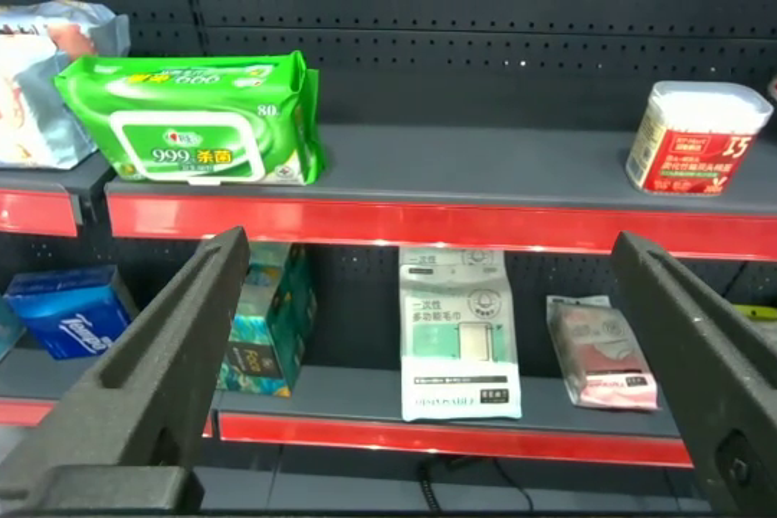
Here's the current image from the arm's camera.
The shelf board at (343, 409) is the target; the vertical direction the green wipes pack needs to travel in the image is down.
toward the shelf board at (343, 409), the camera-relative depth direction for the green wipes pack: farther
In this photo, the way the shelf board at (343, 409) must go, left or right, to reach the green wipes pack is left.
